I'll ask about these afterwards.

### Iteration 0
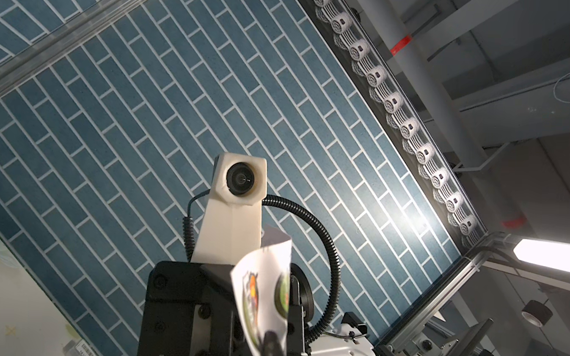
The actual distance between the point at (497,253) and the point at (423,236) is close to 20.1 centimetres.

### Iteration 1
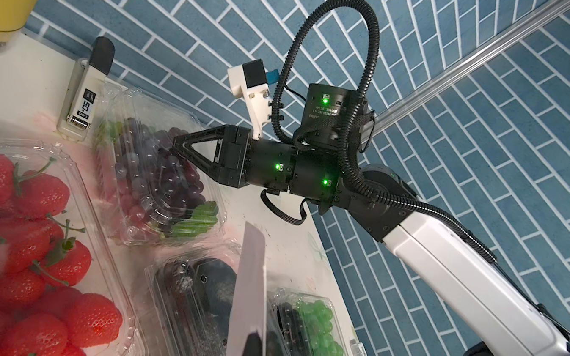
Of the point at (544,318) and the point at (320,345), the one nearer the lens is the point at (544,318).
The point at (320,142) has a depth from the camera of 29.2 centimetres.

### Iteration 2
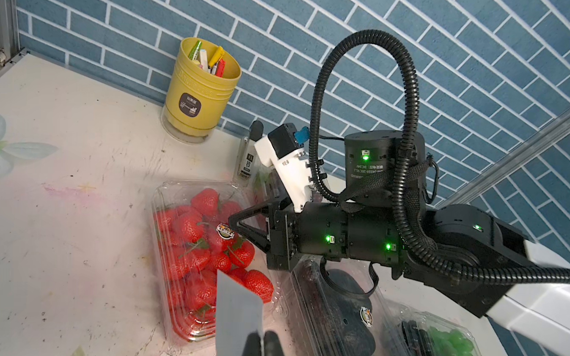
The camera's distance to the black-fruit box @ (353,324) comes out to 39.8 centimetres.
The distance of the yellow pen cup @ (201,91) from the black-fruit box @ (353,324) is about 40.5 centimetres.

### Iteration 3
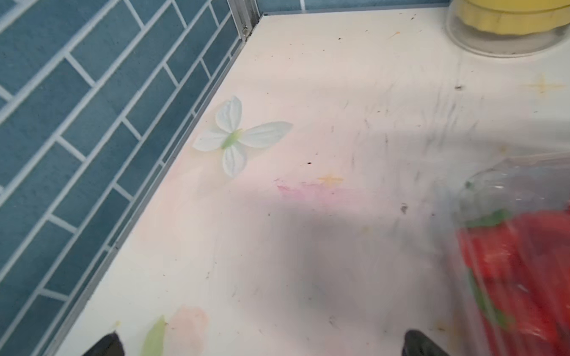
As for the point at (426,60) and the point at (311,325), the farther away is the point at (426,60).
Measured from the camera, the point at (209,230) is 26.1 centimetres away.
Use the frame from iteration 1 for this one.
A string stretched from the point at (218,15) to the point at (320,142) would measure 31.0 centimetres.
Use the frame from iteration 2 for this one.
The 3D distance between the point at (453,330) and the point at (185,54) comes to 62.3 centimetres.
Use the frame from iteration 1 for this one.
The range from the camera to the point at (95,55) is 36.5 centimetres.
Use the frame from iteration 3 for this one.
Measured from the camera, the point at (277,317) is 21.1 centimetres away.
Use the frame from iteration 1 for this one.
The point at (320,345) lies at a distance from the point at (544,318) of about 27.0 centimetres.
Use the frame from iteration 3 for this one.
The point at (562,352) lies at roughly 13.6 centimetres from the camera.
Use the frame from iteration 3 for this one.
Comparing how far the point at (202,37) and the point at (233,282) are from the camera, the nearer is the point at (233,282).
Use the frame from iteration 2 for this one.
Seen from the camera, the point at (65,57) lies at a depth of 49.3 centimetres.
